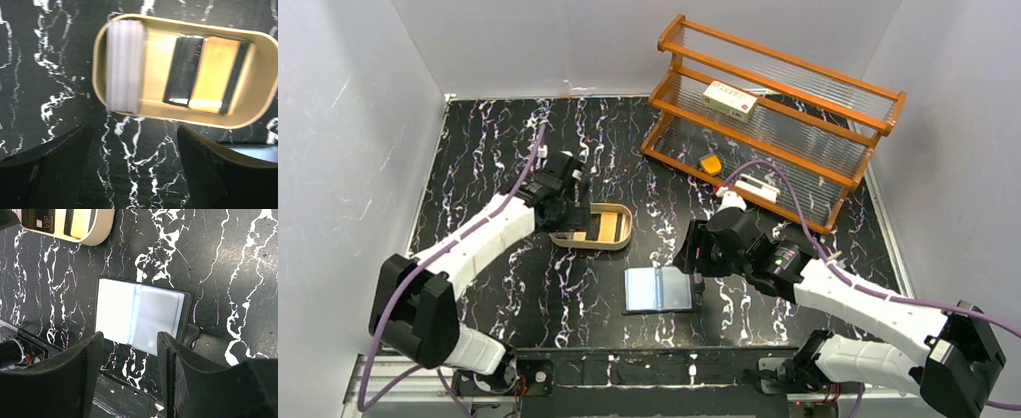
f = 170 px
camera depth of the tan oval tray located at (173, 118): 192 millimeters
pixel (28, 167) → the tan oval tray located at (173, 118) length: 154 millimeters
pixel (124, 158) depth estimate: 262 millimeters
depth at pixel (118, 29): 148 millimeters
